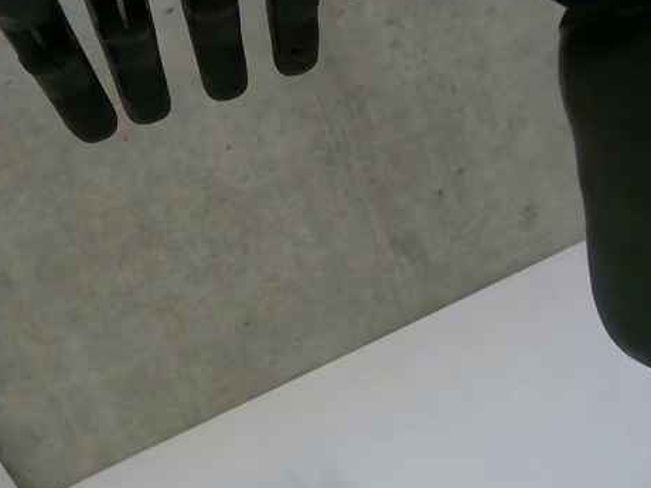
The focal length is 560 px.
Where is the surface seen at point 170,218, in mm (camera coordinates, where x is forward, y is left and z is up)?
(676, 190, 31)

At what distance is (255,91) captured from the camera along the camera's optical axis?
2.205ft

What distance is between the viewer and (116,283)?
2.211ft

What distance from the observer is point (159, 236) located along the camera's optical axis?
67.6cm

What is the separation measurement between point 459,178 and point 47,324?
1.831 feet

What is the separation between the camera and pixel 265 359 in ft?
2.410

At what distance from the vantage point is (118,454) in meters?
0.711

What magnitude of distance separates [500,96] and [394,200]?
195 millimetres

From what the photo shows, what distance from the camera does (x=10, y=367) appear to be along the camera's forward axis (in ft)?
2.177

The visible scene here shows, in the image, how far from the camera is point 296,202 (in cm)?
70.7

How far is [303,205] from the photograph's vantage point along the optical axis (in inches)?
27.95

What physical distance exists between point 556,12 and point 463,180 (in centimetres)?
24.8

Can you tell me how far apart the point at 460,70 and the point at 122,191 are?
45.1 centimetres

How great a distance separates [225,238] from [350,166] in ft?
0.600

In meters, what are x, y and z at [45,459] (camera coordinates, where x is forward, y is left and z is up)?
(0.692, 0.361, -0.278)

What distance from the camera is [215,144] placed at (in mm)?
672

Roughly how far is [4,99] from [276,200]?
0.330 meters

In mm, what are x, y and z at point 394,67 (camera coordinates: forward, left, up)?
(705, -85, 221)
